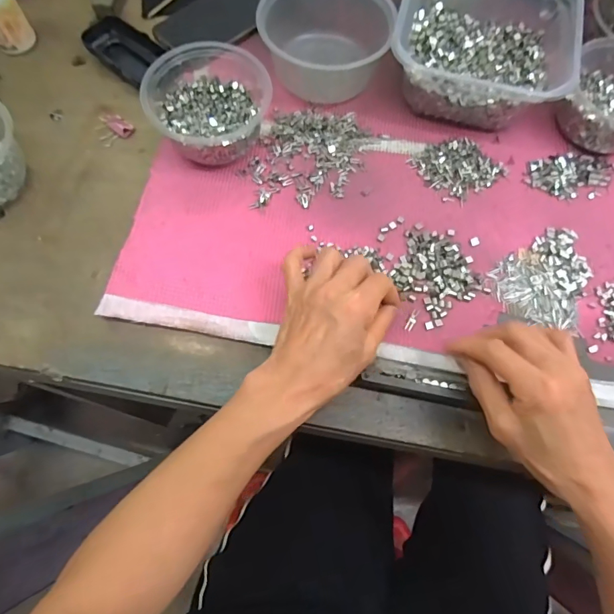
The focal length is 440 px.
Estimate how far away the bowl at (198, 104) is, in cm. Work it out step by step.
Endpoints: (139, 98), (272, 98)
True span: about 13.0 cm
Span in pixels = 272 - 139 = 133 px
Depth = focal length * true span / span in pixels = 440 * 13.0 / 133 = 43.0 cm
